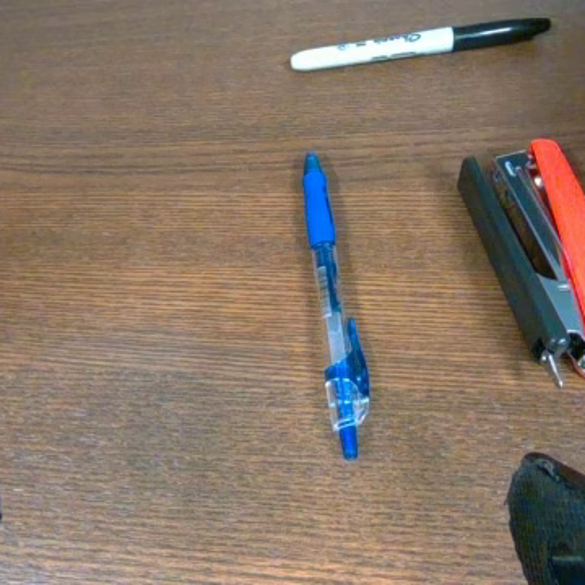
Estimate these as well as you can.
**Question:** Relative to the stapler, which way, left or right in the camera view, is the gripper's sideways misalignment? Answer in JSON.
**Answer:** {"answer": "left"}

**Question:** Which way, right or left, should the stapler be pushed, as seen from the camera, to bring it to the middle of the picture? Answer in JSON.
**Answer:** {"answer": "left"}

